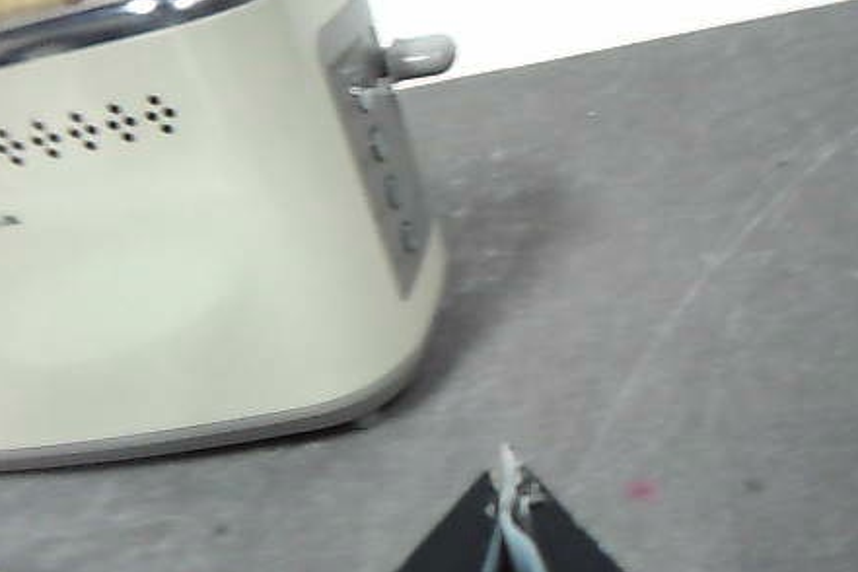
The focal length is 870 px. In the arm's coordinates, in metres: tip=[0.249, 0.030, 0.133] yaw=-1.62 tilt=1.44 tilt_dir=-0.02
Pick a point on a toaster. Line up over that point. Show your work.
Toaster: at (144, 209)
Where the gripper would land: below the picture
Gap right in the picture: about -0.125 m
Gap up in the picture: about 0.177 m
Picture right, in the arm's axes = (cos(yaw), sin(yaw)) = (cos(-1.62), sin(-1.62)) = (-0.049, -0.999)
Picture up, in the arm's axes = (-sin(yaw), cos(yaw)) = (0.999, -0.049)
Move = gap right * picture right + gap up * picture up = -0.125 * (-0.049, -0.999) + 0.177 * (0.999, -0.049) = (0.183, 0.116) m
Goal = tip + move = (0.249, 0.030) + (0.183, 0.116) = (0.432, 0.146) m
Distance to move = sqrt(0.183^2 + 0.116^2) = 0.217 m
Lined up before moving (within 0.02 m)? 0.217 >= 0.02, so no
